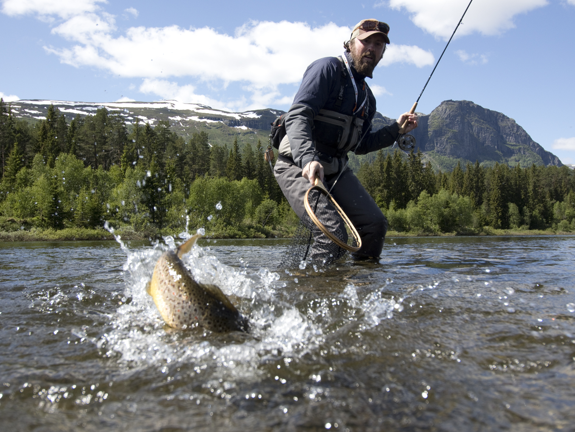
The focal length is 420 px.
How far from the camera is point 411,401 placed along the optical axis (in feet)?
7.15

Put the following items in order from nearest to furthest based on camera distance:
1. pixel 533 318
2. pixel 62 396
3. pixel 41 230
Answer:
pixel 62 396
pixel 533 318
pixel 41 230

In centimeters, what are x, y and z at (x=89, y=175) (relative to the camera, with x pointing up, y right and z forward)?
(676, -3274, 6963)

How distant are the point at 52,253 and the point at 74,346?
12459 mm

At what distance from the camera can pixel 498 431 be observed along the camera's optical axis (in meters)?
1.89

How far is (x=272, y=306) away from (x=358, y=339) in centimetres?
99

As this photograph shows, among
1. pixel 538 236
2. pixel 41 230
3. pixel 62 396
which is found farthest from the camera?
pixel 41 230

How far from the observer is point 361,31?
19.9ft

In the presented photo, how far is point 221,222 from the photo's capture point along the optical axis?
65.0m

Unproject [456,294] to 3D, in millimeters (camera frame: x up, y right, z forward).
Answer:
(-830, 1787, 4519)

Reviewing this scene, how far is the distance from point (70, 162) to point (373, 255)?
74038 millimetres

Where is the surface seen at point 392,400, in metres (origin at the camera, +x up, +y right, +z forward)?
(-0.94, 0.54, 2.19)

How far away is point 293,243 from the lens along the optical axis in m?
6.98

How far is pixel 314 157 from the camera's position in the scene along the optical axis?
17.5ft

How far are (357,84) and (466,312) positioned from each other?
372 centimetres

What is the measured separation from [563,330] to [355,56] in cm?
452

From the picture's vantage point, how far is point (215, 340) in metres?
3.04

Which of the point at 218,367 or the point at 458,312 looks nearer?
the point at 218,367

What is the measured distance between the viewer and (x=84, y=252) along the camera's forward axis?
1416 cm

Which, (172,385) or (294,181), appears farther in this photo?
(294,181)

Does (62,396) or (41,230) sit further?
(41,230)

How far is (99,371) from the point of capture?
8.44ft

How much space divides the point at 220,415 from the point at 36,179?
7704cm
